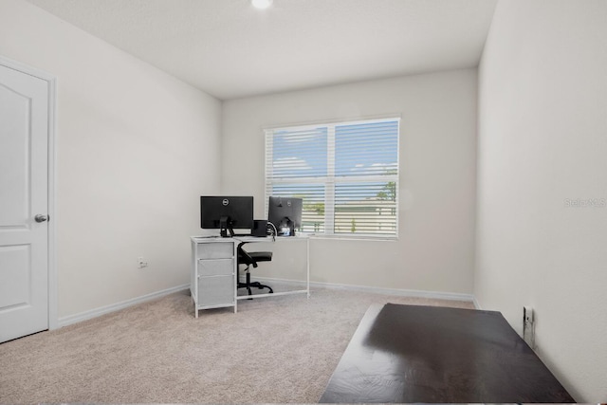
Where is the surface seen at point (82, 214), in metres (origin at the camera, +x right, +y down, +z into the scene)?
(-2.25, 0.13, 3.40)

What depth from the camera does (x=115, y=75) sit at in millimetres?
3725

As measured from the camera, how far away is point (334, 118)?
15.6 ft

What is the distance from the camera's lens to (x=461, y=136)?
13.7ft

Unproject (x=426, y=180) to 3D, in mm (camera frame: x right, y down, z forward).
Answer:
(1597, -284, 4336)

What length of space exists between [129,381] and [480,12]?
13.3ft

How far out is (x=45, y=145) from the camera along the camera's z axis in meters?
3.06

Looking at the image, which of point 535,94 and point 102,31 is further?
point 102,31

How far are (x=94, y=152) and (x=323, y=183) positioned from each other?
2.88 metres

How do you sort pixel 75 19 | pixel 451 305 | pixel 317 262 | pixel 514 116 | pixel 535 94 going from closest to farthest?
pixel 535 94, pixel 514 116, pixel 75 19, pixel 451 305, pixel 317 262

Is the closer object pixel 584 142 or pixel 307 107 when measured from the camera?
pixel 584 142

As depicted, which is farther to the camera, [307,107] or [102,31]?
[307,107]

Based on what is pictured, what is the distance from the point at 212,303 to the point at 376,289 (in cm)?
218

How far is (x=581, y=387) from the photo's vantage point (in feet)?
3.78

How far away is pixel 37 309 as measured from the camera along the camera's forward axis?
3014mm

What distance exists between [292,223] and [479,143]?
7.95 ft

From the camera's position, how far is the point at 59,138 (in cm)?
317

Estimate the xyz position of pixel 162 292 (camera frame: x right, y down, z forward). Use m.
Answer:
(-1.84, 1.18, 4.36)

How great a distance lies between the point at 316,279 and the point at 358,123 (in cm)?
232

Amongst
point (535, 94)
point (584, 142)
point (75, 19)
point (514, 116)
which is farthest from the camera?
point (75, 19)

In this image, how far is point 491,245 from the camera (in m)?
2.96

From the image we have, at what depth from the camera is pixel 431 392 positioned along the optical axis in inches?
44.9

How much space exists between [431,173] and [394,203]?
615mm
